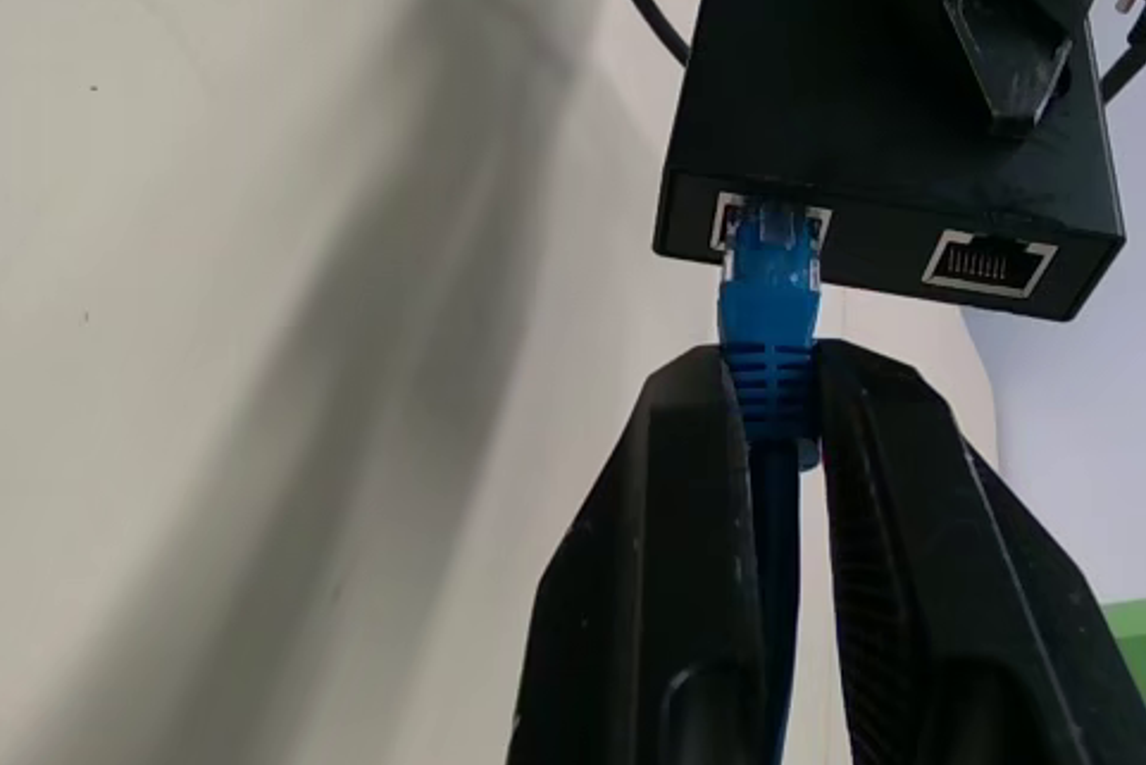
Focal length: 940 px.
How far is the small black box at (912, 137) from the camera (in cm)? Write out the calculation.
Physical size ≈ 5.3 cm
Edge pixels: (681, 99), (1111, 171)
Size in pixels = √((1111 − 681)² + (171 − 99)²) = 436 px
Depth = focal length × physical size / size in pixels = 940 × 5.3 / 436 = 11.4 cm
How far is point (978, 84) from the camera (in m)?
0.114
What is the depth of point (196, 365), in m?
0.133
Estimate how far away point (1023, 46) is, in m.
0.115
